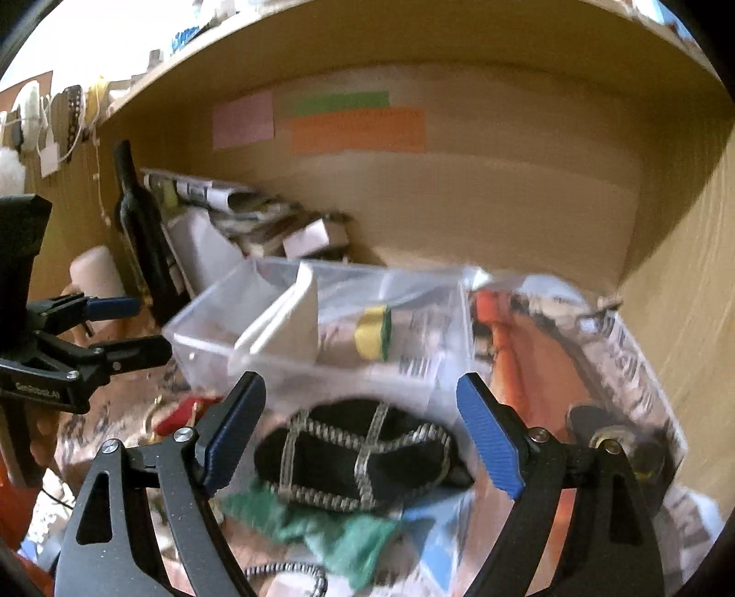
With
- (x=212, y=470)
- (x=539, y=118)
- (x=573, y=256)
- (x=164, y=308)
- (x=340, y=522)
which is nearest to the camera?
(x=212, y=470)

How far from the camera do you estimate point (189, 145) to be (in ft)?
1.447

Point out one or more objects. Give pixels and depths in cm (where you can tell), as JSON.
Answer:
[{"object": "green cloth", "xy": [331, 532], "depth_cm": 12.7}, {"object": "yellow-green sponge", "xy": [375, 332], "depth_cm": 27.1}, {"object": "clear plastic bin", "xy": [257, 316]}, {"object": "dark wine bottle", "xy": [137, 229], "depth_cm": 28.6}]

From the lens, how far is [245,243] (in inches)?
14.60

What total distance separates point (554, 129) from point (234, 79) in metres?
0.422

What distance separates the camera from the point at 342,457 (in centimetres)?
14.6

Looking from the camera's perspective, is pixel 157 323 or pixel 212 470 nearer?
pixel 212 470

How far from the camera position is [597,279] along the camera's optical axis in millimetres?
309

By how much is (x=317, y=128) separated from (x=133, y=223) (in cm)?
29.7

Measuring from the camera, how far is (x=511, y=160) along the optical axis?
29.0 centimetres

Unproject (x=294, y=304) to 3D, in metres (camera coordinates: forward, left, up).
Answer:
(0.241, 0.058, 0.000)

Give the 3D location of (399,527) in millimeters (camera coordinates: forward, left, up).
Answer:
(131, -23, -136)

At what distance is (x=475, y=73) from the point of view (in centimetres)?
24.3

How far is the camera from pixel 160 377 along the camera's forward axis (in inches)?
10.40

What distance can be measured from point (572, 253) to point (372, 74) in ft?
1.213

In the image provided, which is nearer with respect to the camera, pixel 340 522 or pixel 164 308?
pixel 340 522

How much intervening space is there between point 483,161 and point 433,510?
0.376 meters

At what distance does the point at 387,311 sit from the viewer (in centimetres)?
30.6
